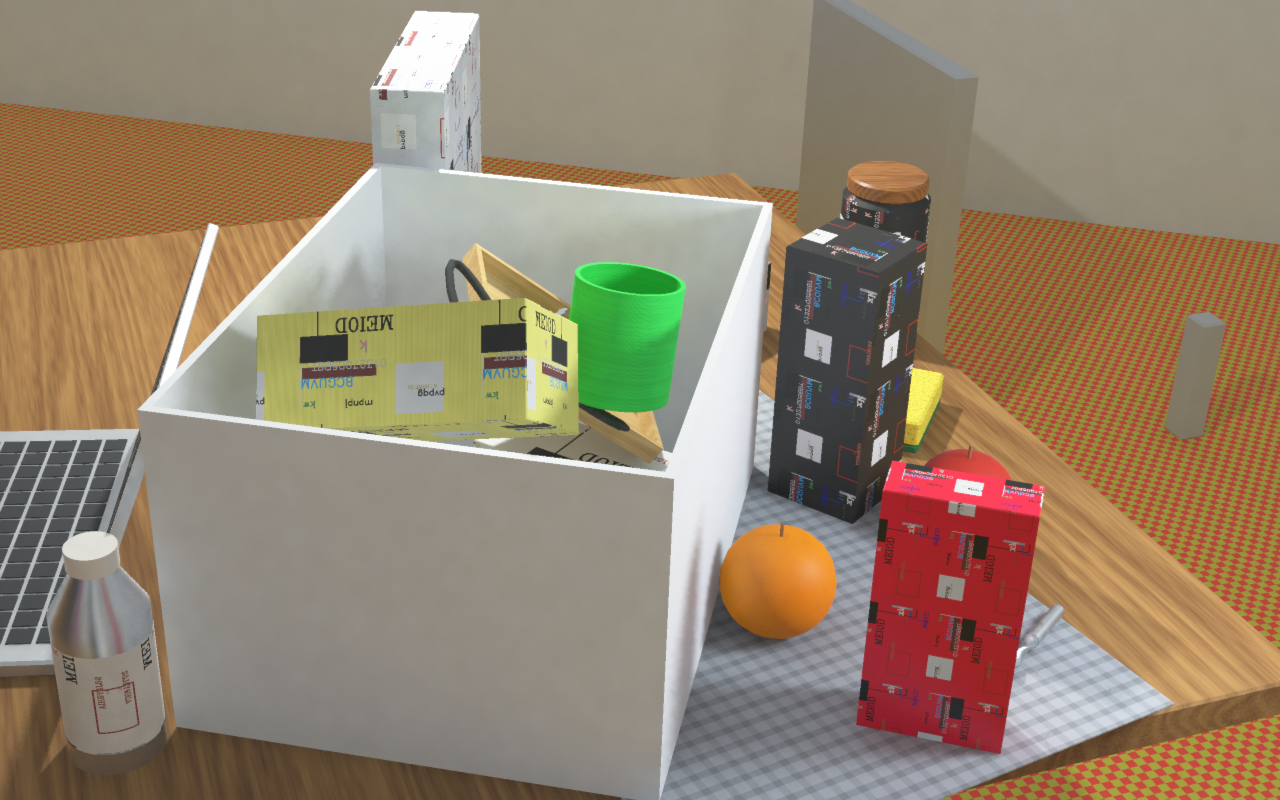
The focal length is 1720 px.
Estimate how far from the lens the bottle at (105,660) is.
97.6cm
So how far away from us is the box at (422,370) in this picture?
98.4cm
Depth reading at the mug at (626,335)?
106.4cm
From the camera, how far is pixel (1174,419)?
305.7cm
